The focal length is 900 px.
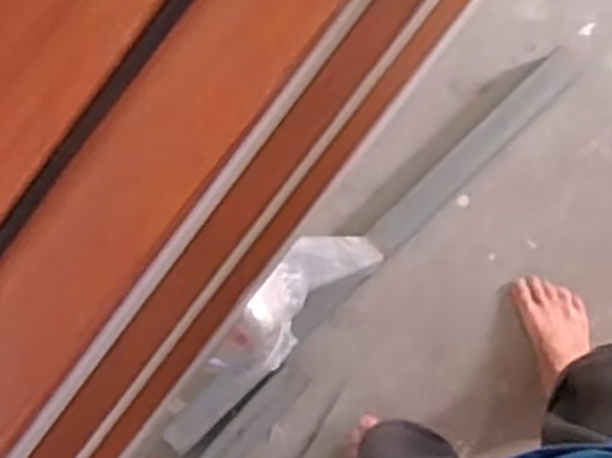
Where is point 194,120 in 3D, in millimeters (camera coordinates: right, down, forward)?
(-36, -35, 289)

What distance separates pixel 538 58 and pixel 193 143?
105.2 cm

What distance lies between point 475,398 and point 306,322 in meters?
0.267

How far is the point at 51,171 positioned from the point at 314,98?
3.67 inches

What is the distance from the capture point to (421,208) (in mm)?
1292

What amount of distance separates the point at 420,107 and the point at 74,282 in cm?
103.0

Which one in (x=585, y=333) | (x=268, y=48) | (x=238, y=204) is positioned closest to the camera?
(x=268, y=48)

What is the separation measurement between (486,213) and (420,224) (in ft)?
0.316

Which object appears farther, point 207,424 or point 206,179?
point 207,424

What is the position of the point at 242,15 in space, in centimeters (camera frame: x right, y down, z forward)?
(-2.0, -6.9, 28.9)

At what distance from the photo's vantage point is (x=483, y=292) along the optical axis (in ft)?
4.216

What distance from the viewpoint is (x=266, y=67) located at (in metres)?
0.289

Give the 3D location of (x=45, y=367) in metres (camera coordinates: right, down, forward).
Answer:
(-0.086, 0.046, 0.301)

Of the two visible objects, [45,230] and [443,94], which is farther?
[443,94]

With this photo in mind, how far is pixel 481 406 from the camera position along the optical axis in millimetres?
1286

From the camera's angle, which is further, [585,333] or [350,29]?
[585,333]

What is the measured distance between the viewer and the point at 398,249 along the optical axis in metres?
1.299

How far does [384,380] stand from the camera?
132.0 cm

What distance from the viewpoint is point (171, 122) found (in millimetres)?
290

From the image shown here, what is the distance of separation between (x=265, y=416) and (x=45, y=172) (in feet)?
3.570

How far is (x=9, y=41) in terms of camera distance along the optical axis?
28.8 cm

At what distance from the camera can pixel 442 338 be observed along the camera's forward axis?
51.18 inches

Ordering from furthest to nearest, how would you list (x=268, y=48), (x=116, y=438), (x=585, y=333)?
(x=585, y=333) → (x=116, y=438) → (x=268, y=48)
